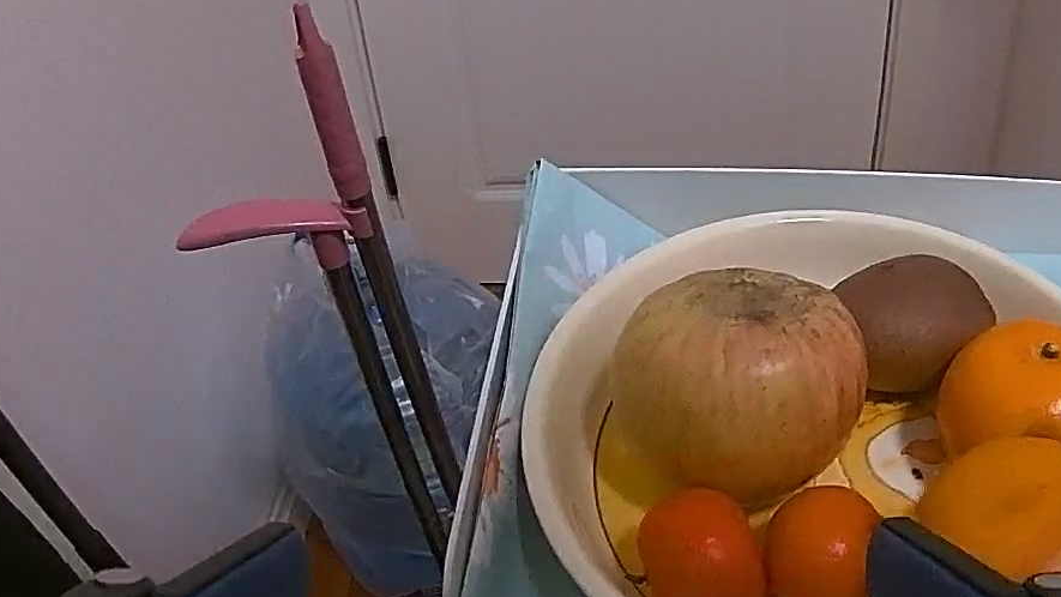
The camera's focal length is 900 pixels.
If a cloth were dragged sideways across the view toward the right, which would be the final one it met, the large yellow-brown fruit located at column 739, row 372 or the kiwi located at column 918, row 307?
the kiwi
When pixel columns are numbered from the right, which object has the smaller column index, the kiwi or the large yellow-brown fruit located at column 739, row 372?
the kiwi
